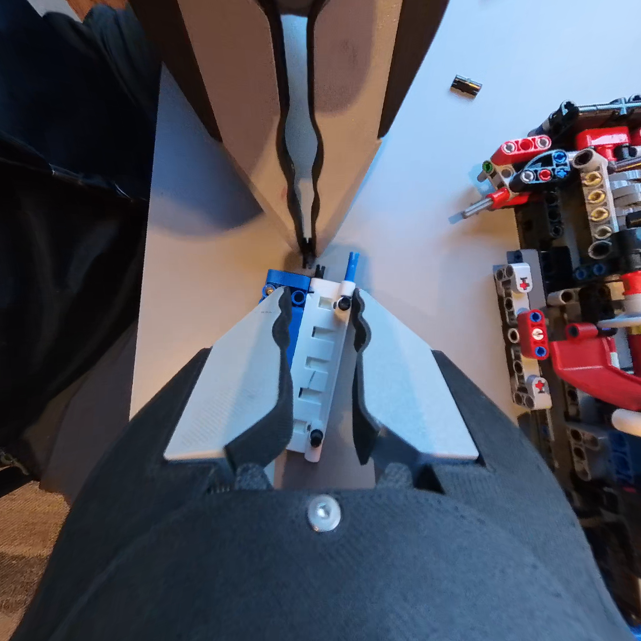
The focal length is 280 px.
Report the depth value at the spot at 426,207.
158 mm
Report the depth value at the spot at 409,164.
161 mm
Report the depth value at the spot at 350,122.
100 mm
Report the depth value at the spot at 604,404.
134 mm
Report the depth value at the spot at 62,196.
168 mm
